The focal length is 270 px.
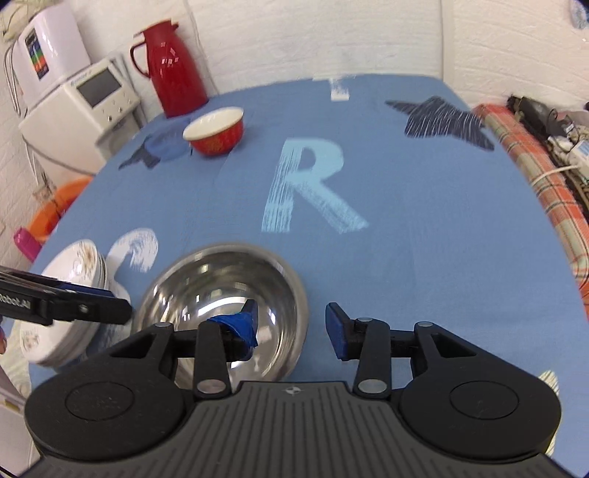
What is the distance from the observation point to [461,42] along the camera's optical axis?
0.494 metres

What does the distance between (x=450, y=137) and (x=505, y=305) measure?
0.955ft

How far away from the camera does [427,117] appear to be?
41.9 cm

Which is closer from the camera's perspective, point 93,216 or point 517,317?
point 517,317

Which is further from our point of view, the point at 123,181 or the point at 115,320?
the point at 123,181

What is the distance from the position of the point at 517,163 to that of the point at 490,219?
0.401 metres

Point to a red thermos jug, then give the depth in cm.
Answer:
(172, 70), 58.7 cm

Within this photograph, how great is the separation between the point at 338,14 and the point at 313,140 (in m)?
0.443

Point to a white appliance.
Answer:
(85,110)

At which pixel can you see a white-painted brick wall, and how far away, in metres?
(313, 33), 0.574 metres

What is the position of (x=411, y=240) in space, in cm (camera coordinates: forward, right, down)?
(25.6, 11.6, 0.0)

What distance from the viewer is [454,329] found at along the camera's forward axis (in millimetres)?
189

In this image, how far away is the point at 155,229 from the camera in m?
0.345

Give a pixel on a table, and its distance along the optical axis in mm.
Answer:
(423,205), 282 mm

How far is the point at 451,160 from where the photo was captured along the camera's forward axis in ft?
1.074

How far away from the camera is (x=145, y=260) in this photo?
308mm

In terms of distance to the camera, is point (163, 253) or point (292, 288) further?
point (163, 253)

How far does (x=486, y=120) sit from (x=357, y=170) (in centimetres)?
58.4

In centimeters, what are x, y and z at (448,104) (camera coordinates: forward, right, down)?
(45.3, 31.9, -28.1)

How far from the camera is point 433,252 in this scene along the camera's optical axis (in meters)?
0.241

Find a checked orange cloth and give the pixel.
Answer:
(530, 161)

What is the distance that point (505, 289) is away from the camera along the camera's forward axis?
196mm
